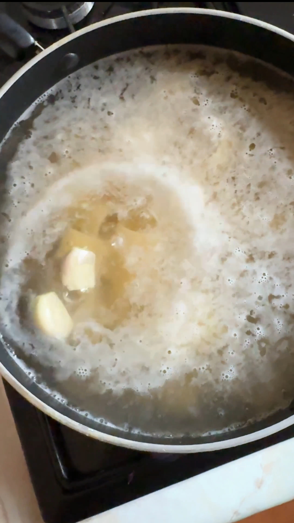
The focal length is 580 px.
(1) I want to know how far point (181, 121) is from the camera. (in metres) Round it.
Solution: 0.34 metres
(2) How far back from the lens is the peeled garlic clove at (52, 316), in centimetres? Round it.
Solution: 32 centimetres
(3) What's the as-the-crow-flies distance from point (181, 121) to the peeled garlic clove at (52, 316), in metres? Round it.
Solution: 0.14 metres
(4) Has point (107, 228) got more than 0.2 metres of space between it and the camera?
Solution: yep
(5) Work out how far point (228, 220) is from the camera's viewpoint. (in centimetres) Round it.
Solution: 33 centimetres
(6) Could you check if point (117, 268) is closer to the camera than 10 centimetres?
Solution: nope
